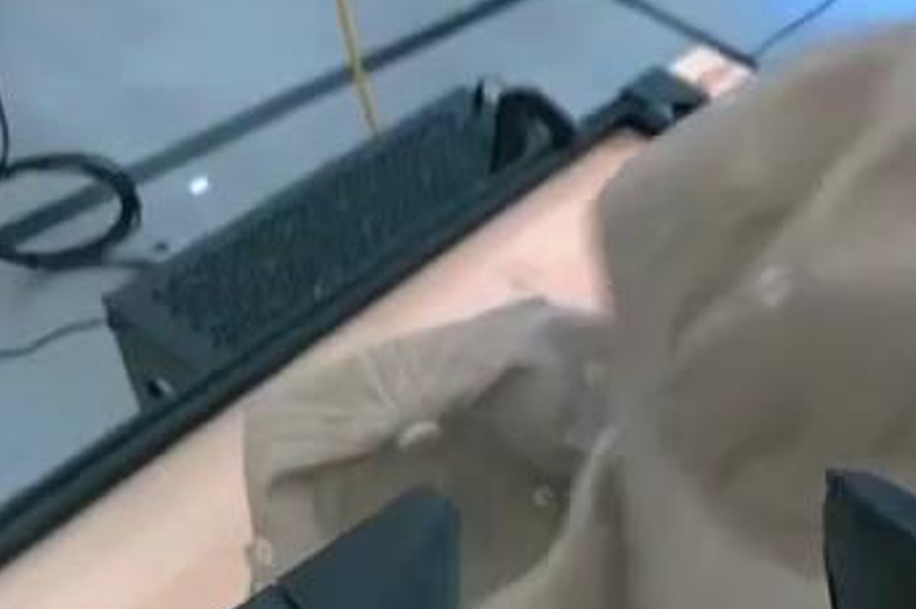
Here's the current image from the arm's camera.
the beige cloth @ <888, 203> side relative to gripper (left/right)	Right.
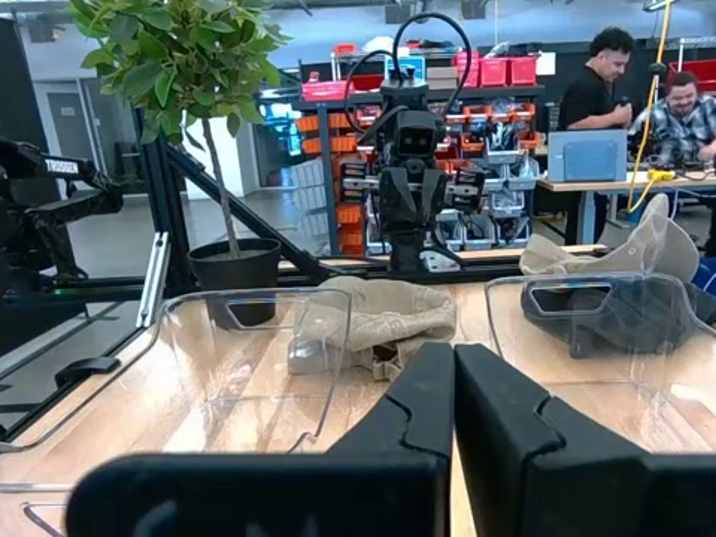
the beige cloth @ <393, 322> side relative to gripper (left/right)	Left.
